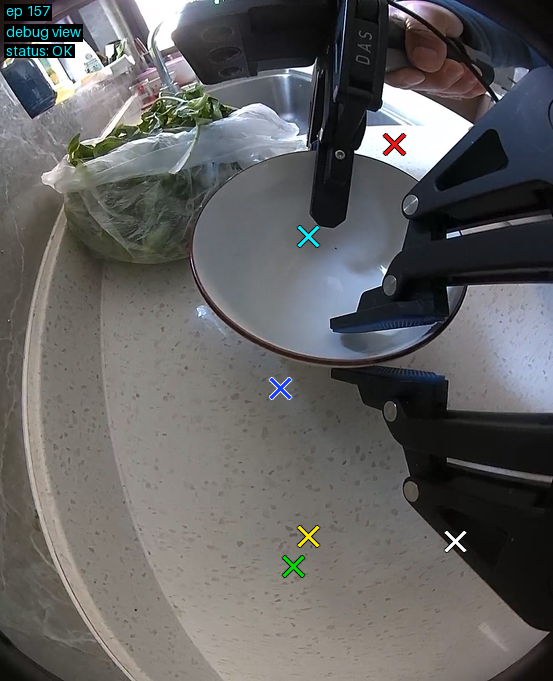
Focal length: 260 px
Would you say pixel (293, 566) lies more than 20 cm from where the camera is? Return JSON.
{"value": false}
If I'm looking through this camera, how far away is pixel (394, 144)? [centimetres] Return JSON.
{"value_cm": 23.7}
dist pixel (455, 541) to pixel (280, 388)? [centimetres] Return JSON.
{"value_cm": 13.0}
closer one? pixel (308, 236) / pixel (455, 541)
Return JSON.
{"value": "pixel (455, 541)"}
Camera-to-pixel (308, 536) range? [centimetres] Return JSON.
{"value_cm": 13.0}
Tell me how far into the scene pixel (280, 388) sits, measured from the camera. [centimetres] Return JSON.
{"value_cm": 16.3}
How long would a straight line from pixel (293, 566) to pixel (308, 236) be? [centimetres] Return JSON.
{"value_cm": 20.4}
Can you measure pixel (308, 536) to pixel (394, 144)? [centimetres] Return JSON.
{"value_cm": 40.4}
